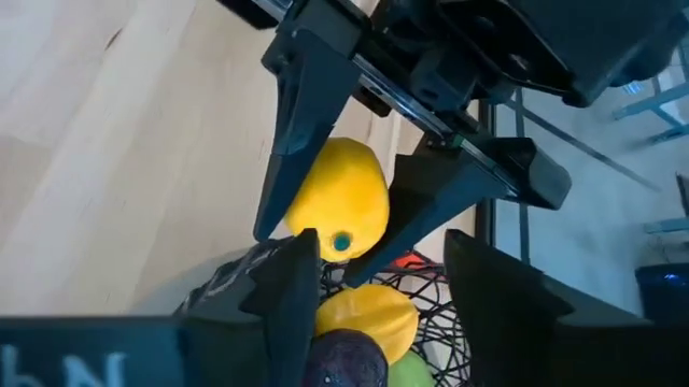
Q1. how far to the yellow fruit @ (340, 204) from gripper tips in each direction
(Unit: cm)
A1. 1.2 cm left, 0.5 cm up and 2.7 cm forward to get there.

